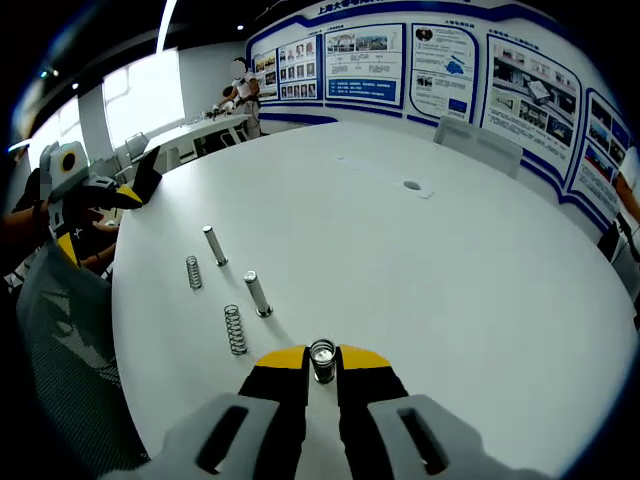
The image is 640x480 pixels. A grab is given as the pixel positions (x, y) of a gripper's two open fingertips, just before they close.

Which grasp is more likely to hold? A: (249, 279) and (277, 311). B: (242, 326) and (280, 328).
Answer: A

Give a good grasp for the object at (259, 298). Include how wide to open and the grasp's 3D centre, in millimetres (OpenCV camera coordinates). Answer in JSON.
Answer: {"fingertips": [[235, 290], [285, 303]], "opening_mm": 55, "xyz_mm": [-61, 48, 187]}

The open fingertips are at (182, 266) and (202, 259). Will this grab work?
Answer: Yes

